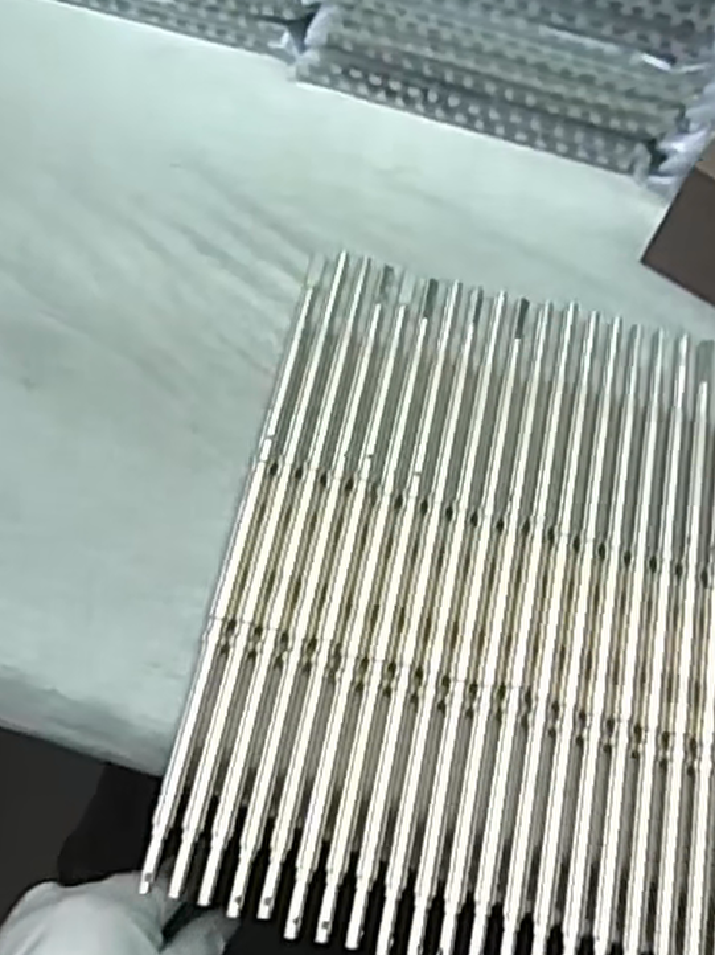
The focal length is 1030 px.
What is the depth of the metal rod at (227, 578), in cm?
39.0
